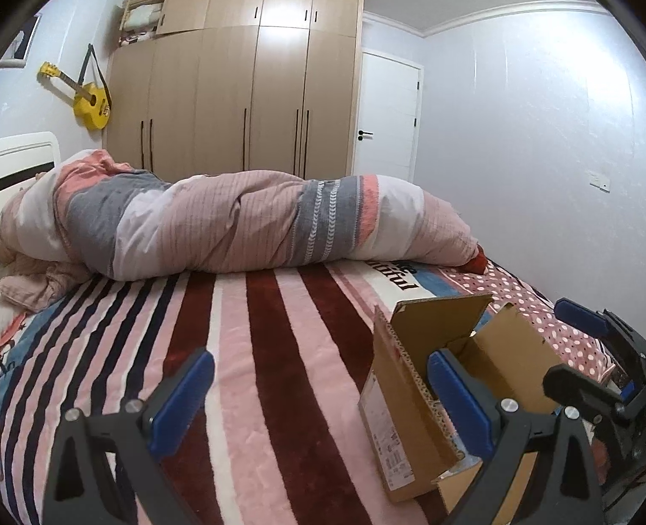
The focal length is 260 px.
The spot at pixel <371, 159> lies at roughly 105.9 in from the camera.
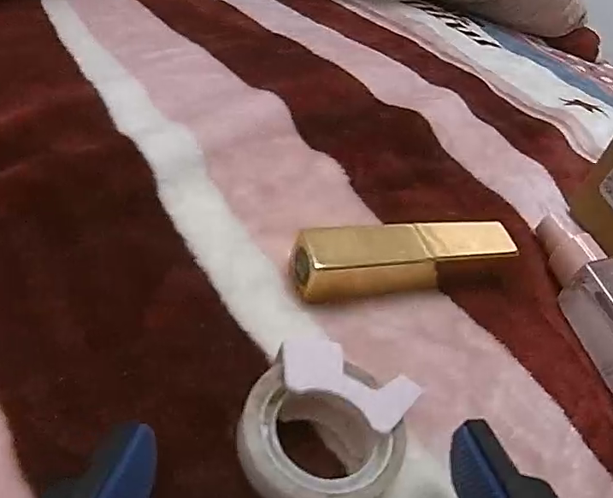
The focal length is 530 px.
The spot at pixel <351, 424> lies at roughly 4.9 in from the camera.
